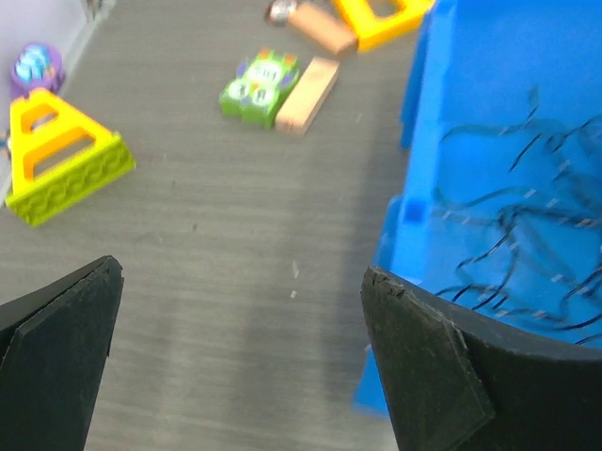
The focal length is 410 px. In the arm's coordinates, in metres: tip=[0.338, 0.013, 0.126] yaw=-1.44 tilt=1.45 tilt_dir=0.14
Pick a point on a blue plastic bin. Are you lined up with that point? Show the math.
Blue plastic bin: at (520, 55)
Where the gripper would land if it went straight down: (269, 359)
Gap right in the picture ≈ 0.172 m
Gap up in the picture ≈ 0.164 m
Picture right, in the arm's axes = (cos(yaw), sin(yaw)) = (cos(-1.44), sin(-1.44)) = (0.130, -0.991)
Picture up, in the arm's axes = (-sin(yaw), cos(yaw)) = (0.991, 0.130)
Move = gap right * picture right + gap up * picture up = 0.172 * (0.130, -0.991) + 0.164 * (0.991, 0.130) = (0.185, -0.149) m
Target = tip + move = (0.338, 0.013) + (0.185, -0.149) = (0.523, -0.136) m
Distance to move = sqrt(0.185^2 + (-0.149)^2) = 0.238 m
Lined up (within 0.02 m)? 0.238 >= 0.02, so no
